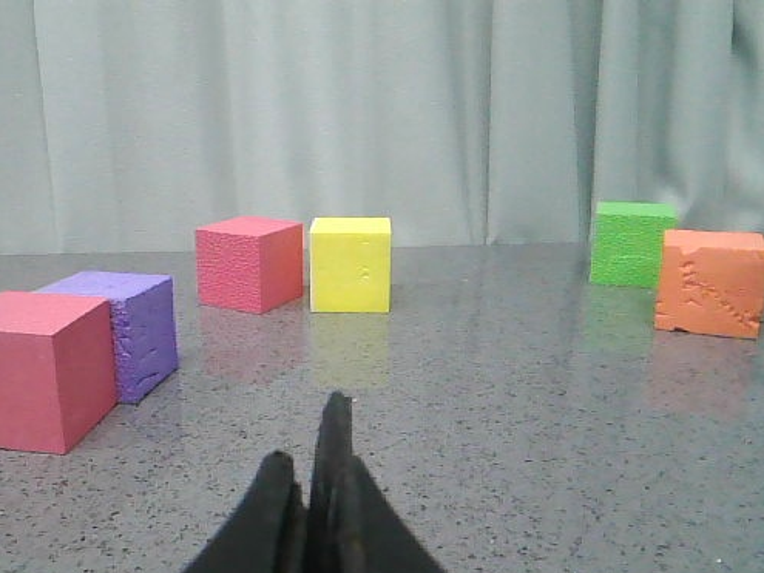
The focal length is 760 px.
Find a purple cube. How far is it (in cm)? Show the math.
Pixel: (145, 356)
Endpoints: (94, 271), (170, 372)
Size in the image = √((170 - 94)² + (372 - 271)²) = 126 px
Actual size ≈ 7.4 cm
Depth = focal length · actual size / size in the image = 760 · 7.4 / 126 = 44.6 cm
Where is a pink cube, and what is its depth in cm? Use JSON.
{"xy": [249, 255], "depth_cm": 55.8}
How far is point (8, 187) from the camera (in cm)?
74.9
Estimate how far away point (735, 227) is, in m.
0.823
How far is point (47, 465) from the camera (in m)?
0.352
